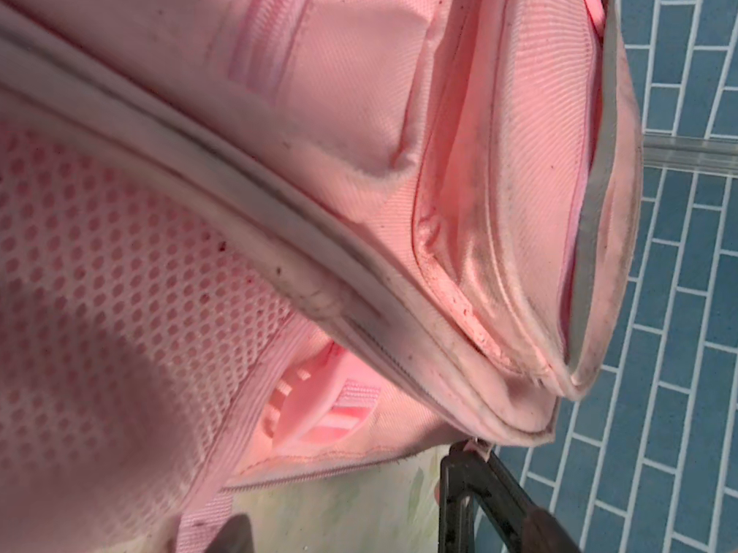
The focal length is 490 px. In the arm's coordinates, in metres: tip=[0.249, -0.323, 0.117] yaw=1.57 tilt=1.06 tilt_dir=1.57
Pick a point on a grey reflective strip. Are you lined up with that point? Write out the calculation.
Grey reflective strip: pixel (601, 169)
Spot straight below the gripper: (224, 441)
Offset right in the image ≈ 0.183 m
Offset up in the image ≈ 0.015 m
Image right, in the arm's axes = (cos(yaw), sin(yaw)) = (cos(1.57), sin(1.57)) = (0.001, 1.000)
Image up, in the arm's axes = (-sin(yaw), cos(yaw)) = (-1.000, 0.001)
Move = offset right * image right + offset up * image up = 0.183 * (0.001, 1.000) + 0.015 * (-1.000, 0.001) = (-0.015, 0.183) m
Target = tip + move = (0.249, -0.323) + (-0.015, 0.183) = (0.234, -0.140) m
Distance to move = sqrt((-0.015)^2 + 0.183^2) = 0.184 m
Lined up (within 0.02 m)? 0.184 >= 0.02, so no
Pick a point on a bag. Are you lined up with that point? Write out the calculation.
Bag: pixel (41, 14)
Spot straight below the gripper: (224, 441)
Offset right in the image ≈ -0.014 m
Offset up in the image ≈ 0.084 m
Image right, in the arm's axes = (cos(yaw), sin(yaw)) = (cos(1.57), sin(1.57)) = (0.001, 1.000)
Image up, in the arm's axes = (-sin(yaw), cos(yaw)) = (-1.000, 0.001)
Move = offset right * image right + offset up * image up = -0.014 * (0.001, 1.000) + 0.084 * (-1.000, 0.001) = (-0.084, -0.014) m
Target = tip + move = (0.249, -0.323) + (-0.084, -0.014) = (0.165, -0.337) m
Distance to move = sqrt((-0.084)^2 + (-0.014)^2) = 0.085 m
Lined up (within 0.02 m)? 0.085 >= 0.02, so no
